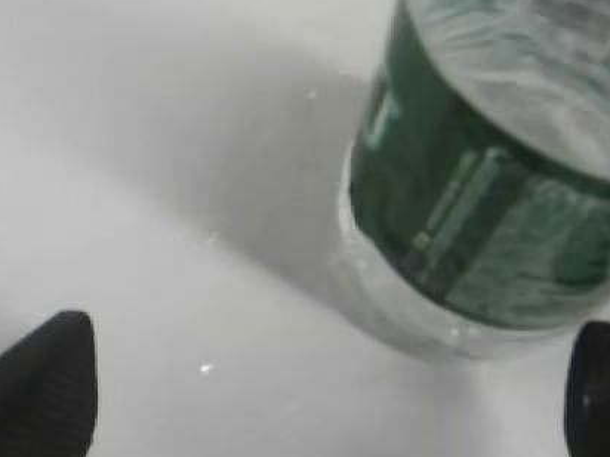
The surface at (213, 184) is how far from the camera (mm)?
That's 166 mm.
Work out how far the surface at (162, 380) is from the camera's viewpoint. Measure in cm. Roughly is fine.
I'd say 15 cm.
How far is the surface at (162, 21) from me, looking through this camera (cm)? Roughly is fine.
The camera is 19 cm from the surface at (162, 21).
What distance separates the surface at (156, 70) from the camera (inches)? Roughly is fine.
Roughly 7 in.
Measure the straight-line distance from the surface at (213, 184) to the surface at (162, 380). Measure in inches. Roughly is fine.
They're about 2 in apart.
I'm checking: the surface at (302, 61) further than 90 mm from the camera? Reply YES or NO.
YES
